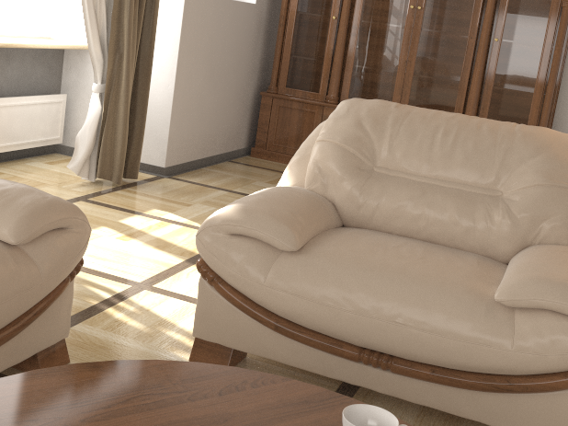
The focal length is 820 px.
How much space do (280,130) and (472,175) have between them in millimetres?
3871

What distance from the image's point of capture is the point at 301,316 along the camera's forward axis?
8.37 feet

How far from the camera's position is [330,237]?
2.72 m

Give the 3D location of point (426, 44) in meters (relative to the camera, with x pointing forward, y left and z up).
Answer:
(6.20, -1.09, 1.29)

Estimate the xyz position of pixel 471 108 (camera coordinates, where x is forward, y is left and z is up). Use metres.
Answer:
(6.12, -1.40, 0.79)

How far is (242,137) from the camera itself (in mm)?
6712

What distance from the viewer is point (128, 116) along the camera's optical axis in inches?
193

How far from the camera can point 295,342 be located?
2628 mm

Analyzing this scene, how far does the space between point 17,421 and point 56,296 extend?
3.26ft

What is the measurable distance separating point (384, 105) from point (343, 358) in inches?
41.9

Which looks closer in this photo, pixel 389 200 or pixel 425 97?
pixel 389 200

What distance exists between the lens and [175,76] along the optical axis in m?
5.39

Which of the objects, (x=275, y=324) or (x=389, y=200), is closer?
(x=275, y=324)

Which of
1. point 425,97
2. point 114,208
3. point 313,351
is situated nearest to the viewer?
point 313,351

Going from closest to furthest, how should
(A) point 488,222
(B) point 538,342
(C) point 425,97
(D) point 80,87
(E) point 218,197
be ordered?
(B) point 538,342 → (A) point 488,222 → (E) point 218,197 → (D) point 80,87 → (C) point 425,97

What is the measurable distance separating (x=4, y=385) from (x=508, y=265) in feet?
5.52

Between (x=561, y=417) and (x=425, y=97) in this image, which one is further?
(x=425, y=97)

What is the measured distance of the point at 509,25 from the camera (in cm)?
597

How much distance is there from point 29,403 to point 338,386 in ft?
4.55

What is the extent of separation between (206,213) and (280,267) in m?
2.19

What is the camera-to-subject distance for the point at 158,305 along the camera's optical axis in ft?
10.5

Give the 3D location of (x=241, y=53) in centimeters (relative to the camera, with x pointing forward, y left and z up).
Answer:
(632, 33, 125)

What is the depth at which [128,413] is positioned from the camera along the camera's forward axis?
156 centimetres
